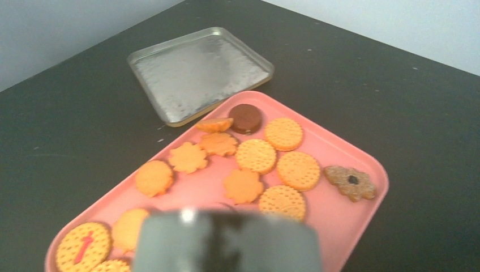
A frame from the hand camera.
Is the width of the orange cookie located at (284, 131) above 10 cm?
no
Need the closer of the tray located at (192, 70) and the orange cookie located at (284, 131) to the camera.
The orange cookie is in front.
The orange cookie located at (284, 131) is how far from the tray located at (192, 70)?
Somewhere around 18.9 cm.
